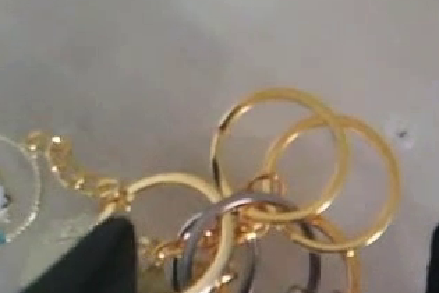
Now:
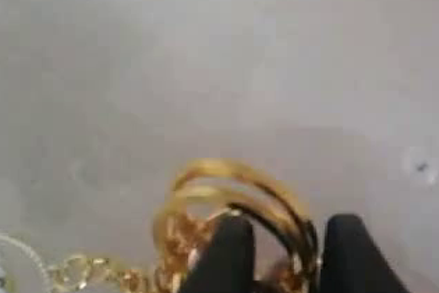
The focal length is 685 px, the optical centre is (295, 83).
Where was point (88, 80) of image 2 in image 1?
[96, 25]
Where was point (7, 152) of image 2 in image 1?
[14, 81]
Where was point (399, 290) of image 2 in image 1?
on the gripper
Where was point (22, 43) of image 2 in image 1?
out of view
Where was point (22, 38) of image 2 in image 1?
out of view
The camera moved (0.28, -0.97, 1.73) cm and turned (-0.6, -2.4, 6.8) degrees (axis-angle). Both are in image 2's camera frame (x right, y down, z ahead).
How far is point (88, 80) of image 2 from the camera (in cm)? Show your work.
In image 1: (96, 25)
Lens distortion: small
Without the rotation = (96, 25) rotated by (0.6, 2.4, -6.8) degrees = (121, 41)
Shift in y = 41 − 80 = -39 px
Pixels from centre = 41 − 83 = -42 px
Depth = (focal length × move down − pixels from centre × move ahead) ÷ shift = (685 × (-0.97) − (-42) × 1.73) ÷ (-39) = (-664.45 − (-72.66)) ÷ (-39) = -591.79 ÷ (-39) = 15.2 cm
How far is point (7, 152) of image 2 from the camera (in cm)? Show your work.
In image 1: (14, 81)
Lens distortion: small
Without the rotation = (14, 81) rotated by (0.6, 2.4, -6.8) degrees = (48, 105)
Shift in y = 105 − 152 = -47 px
Pixels from centre = 105 − 83 = 22 px
Depth = (focal length × move down − pixels from centre × move ahead) ÷ shift = (685 × (-0.97) − 22 × 1.73) ÷ (-47) = (-664.45 − 38.06) ÷ (-47) = -702.51 ÷ (-47) = 14.9 cm
